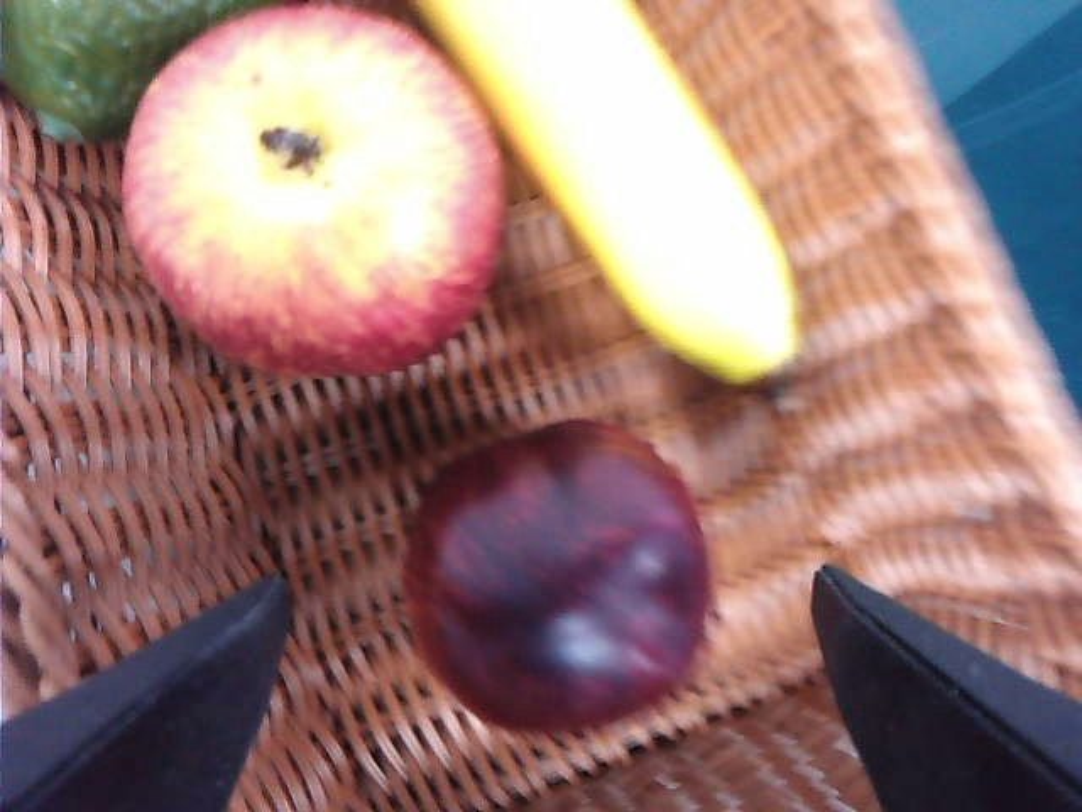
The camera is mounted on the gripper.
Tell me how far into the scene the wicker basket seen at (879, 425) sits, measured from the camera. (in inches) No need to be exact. The depth is 7 inches.
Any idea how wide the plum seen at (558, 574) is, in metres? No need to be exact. Probably around 0.06 metres.
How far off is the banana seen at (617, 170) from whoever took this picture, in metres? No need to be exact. Roughly 0.16 metres from the viewpoint.
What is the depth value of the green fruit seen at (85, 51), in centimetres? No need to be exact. Approximately 15 centimetres.
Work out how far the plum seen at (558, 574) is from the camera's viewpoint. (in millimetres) 125 millimetres from the camera.
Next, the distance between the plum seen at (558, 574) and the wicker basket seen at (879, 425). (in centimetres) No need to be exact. Close to 9 centimetres.
